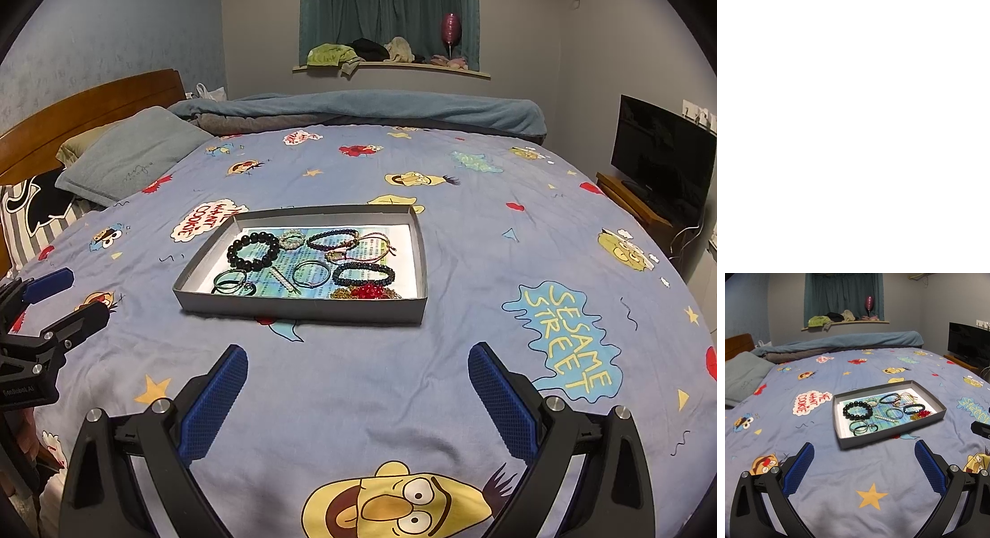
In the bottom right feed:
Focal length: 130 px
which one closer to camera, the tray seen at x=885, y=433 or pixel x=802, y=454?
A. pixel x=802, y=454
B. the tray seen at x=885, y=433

A.

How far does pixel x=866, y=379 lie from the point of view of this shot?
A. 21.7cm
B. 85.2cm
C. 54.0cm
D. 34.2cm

C.

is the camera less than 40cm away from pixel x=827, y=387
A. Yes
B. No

B.

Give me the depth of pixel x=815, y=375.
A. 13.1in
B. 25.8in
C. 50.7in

B.

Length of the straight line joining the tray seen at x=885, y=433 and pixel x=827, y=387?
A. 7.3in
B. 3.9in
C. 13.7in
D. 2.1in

C.

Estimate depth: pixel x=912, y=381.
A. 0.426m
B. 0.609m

A.

